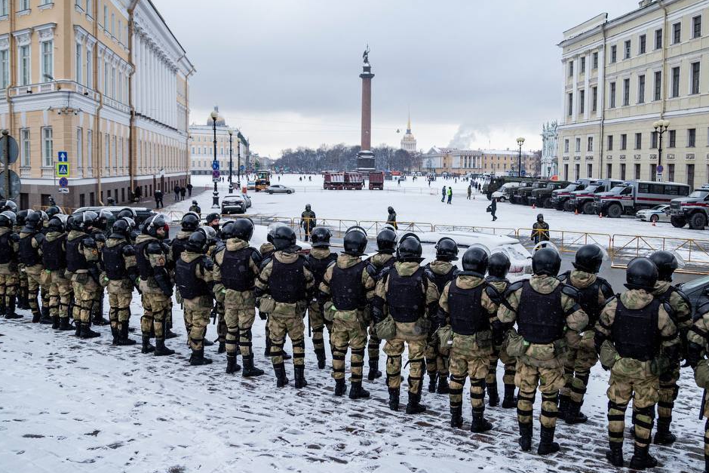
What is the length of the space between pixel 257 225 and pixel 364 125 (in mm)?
54036

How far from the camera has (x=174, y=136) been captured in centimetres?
5564

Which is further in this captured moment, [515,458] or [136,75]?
[136,75]

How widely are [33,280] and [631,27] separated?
4522cm

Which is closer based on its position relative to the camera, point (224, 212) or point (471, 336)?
point (471, 336)

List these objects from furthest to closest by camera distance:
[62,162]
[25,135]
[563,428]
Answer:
[25,135] > [62,162] > [563,428]

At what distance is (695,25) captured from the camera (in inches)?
1414

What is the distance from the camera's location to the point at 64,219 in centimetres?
1171

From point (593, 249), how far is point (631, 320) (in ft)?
3.30

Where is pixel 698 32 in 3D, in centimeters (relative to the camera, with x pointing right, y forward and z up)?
(2312, 3565, 1366)

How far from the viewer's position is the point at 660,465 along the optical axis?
5028 mm

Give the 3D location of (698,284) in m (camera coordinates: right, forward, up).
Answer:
(5.61, 8.83, -0.78)

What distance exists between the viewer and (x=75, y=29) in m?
27.9

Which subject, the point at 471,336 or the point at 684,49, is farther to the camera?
the point at 684,49

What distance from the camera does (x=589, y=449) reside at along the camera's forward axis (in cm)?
531

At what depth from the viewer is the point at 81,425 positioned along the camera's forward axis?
561 centimetres

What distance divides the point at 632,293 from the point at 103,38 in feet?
113

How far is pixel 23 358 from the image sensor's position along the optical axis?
25.5 feet

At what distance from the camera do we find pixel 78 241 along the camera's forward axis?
9046mm

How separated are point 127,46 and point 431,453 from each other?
129 feet

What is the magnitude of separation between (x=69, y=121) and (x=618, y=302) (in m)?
28.7

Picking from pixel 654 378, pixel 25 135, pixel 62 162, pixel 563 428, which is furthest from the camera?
pixel 25 135

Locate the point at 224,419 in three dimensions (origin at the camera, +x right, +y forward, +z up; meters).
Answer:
(-1.32, 5.85, -1.86)
